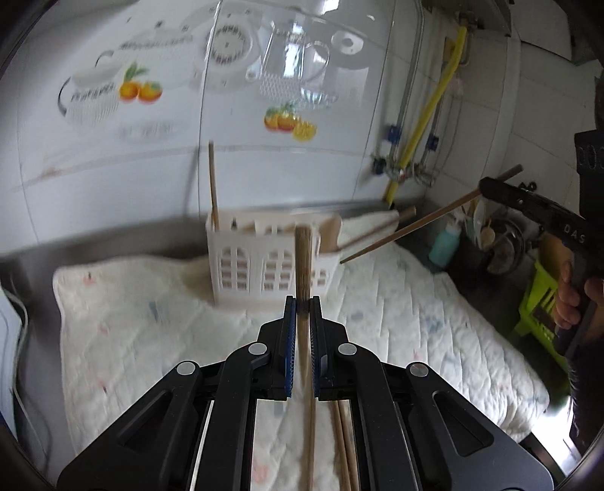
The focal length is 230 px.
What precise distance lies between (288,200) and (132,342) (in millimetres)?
365

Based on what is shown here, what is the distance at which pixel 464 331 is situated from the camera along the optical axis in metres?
0.366

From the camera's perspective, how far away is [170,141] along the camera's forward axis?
0.267 meters

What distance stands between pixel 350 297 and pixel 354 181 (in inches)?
9.76

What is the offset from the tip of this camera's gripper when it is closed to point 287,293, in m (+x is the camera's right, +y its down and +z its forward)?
(-0.025, 0.040, 0.218)

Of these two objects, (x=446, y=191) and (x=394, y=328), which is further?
(x=446, y=191)

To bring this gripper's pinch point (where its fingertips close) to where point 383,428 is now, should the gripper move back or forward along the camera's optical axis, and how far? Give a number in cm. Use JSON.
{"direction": "back", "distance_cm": 8.7}

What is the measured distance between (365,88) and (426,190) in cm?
42.4

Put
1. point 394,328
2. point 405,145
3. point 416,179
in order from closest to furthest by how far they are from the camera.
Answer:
point 394,328, point 405,145, point 416,179

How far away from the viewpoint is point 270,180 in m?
0.392

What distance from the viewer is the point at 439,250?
565 mm

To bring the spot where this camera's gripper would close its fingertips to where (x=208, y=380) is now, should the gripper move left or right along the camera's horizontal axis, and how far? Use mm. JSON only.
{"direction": "left", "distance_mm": 32}

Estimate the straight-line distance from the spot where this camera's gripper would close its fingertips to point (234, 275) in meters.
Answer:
0.205

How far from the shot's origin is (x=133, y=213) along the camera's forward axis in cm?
29.0

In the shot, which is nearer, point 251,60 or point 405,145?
point 251,60

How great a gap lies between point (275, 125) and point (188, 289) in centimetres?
30.6

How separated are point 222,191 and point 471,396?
1.766ft

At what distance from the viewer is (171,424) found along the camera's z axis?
0.134ft

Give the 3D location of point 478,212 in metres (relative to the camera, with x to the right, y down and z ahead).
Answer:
(0.454, -0.084, 0.481)

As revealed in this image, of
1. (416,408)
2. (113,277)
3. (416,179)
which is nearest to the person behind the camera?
(416,408)

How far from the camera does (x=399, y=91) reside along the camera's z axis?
406 millimetres

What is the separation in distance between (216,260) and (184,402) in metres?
0.258

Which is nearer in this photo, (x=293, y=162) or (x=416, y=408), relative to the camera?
(x=416, y=408)

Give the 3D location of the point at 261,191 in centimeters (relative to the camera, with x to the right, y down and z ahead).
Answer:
(-7.5, -9.2, 39.5)

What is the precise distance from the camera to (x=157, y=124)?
24.2cm

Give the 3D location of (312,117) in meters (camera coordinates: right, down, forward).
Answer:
(0.014, -0.218, 0.359)

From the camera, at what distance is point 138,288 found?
308 millimetres
